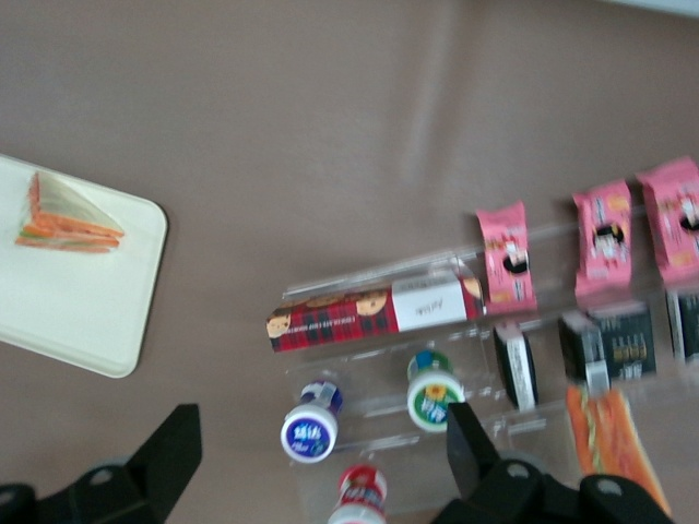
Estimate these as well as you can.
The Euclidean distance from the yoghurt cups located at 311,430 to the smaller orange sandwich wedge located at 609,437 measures 27 cm.
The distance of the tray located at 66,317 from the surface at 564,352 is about 67 cm.
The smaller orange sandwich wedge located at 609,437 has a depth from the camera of 35 cm.
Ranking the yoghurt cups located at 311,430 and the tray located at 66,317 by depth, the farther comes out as the tray.
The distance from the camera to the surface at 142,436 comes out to 63 cm.
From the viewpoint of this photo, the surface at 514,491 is 9 cm away.
